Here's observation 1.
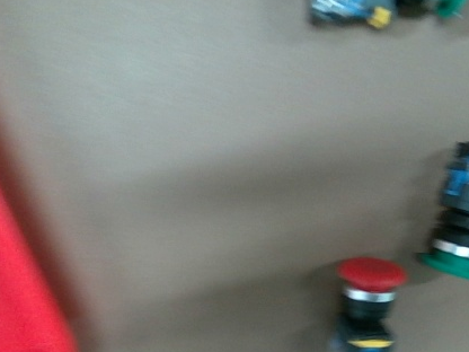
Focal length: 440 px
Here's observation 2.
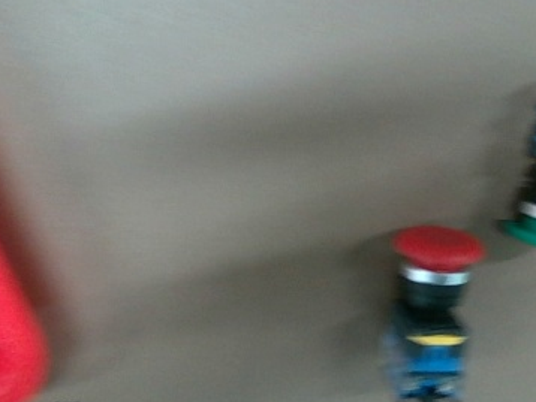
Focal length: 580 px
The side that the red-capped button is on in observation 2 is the right.
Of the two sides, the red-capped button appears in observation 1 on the right.
